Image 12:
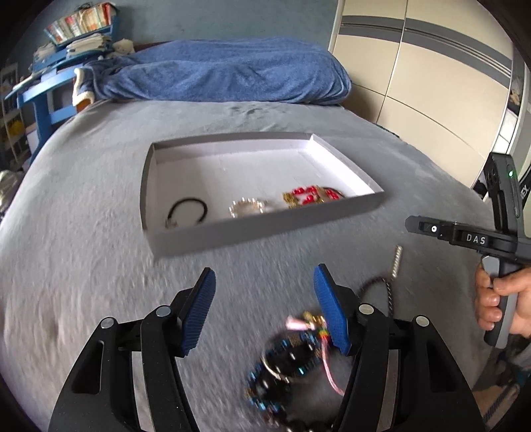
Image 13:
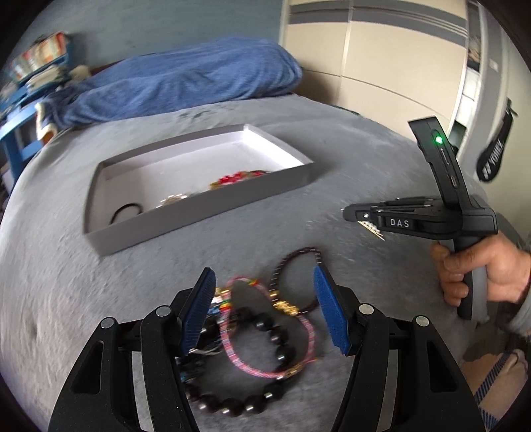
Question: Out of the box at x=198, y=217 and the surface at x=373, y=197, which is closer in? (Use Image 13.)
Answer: The box at x=198, y=217 is closer to the camera.

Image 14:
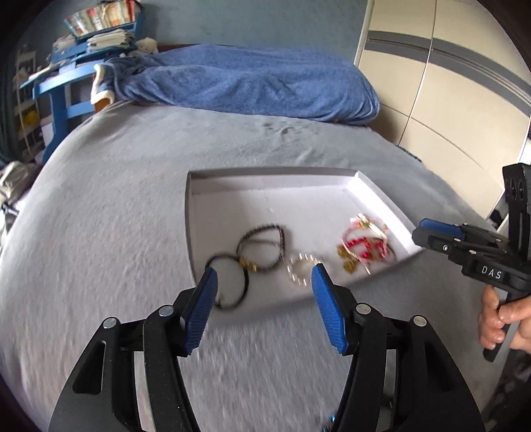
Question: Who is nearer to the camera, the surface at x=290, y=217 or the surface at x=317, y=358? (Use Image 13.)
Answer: The surface at x=317, y=358 is closest.

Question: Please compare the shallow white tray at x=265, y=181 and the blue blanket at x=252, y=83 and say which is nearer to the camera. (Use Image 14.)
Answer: the shallow white tray

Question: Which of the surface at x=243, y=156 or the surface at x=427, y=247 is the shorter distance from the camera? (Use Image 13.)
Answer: It looks like the surface at x=427, y=247 is nearer.

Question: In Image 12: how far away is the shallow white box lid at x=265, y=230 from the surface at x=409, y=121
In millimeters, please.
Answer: That's roughly 1495 millimeters.

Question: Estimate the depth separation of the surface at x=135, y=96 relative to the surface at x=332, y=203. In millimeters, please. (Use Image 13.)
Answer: The surface at x=135, y=96 sits 390 millimeters further back.

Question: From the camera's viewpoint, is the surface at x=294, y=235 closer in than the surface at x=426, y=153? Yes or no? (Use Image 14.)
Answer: yes

